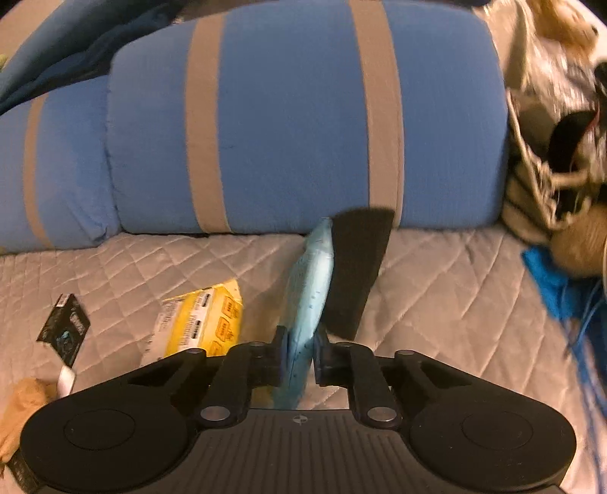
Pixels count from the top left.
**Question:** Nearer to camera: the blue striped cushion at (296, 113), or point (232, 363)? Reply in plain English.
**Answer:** Looking at the blue striped cushion at (296, 113) and point (232, 363), what sits nearer the lens is point (232, 363).

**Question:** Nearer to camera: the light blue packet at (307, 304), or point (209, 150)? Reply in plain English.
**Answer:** Looking at the light blue packet at (307, 304) and point (209, 150), what sits nearer the lens is the light blue packet at (307, 304).

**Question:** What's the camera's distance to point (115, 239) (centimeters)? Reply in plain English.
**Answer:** The camera is separated from point (115, 239) by 39.5 cm.

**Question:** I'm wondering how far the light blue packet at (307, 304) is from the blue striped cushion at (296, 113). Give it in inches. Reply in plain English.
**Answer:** The straight-line distance between the blue striped cushion at (296, 113) and the light blue packet at (307, 304) is 9.8 in.

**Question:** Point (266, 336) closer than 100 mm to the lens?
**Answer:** No.

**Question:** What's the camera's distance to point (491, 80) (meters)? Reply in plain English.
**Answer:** Seen from the camera, point (491, 80) lies at a depth of 0.244 m.

